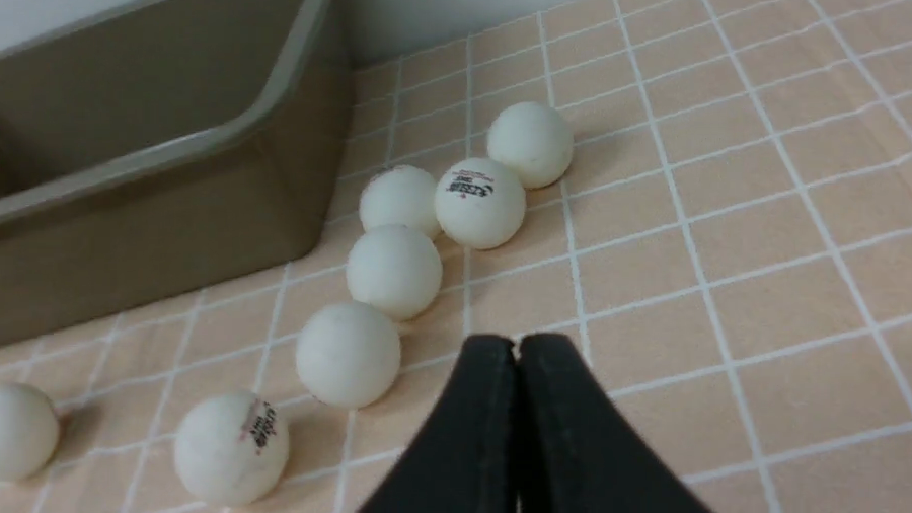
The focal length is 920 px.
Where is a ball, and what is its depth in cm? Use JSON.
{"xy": [348, 342], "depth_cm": 33.6}
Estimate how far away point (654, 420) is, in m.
0.302
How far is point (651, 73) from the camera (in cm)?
47.3
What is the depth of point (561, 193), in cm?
41.7
